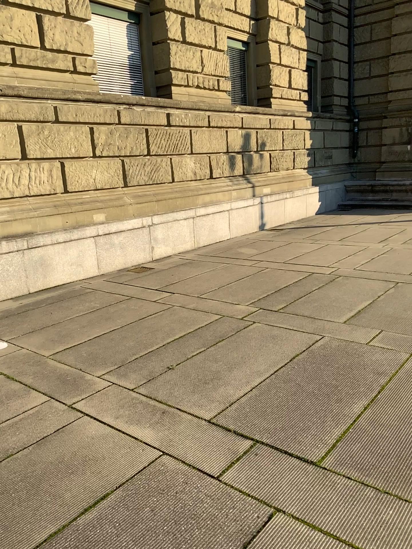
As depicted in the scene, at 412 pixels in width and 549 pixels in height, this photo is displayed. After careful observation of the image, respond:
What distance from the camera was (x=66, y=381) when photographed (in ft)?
11.6

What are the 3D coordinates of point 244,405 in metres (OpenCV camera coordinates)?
(0.27, 0.92, 3.05)

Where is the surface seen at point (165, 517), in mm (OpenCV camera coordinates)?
(-185, 1155, 2111)

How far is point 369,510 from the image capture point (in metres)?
1.96

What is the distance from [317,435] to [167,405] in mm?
1010

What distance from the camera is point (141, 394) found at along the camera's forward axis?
3.26 meters

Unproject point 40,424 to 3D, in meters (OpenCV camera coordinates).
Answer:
(-1.07, 1.01, 2.95)

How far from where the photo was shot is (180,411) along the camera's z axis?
3010 mm

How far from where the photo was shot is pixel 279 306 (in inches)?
196

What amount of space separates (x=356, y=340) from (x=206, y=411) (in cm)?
166

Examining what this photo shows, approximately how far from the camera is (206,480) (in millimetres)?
2328

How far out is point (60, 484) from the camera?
2.38m

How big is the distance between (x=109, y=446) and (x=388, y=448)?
157cm

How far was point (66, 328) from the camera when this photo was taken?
4.72 metres

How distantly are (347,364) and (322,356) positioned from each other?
0.80ft

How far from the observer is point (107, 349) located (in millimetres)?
4117

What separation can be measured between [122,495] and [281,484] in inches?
31.0
